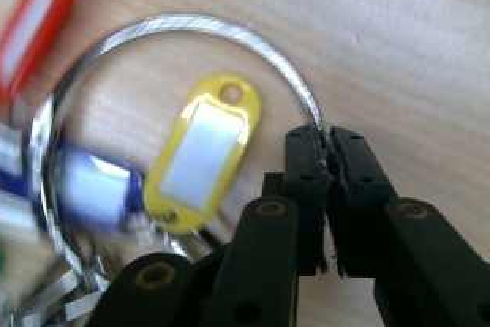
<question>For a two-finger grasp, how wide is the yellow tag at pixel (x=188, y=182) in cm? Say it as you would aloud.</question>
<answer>Two centimetres</answer>
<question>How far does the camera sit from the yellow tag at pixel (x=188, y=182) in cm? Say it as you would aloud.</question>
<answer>Eleven centimetres</answer>
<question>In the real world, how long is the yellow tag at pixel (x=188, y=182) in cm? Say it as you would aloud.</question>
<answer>Five centimetres</answer>
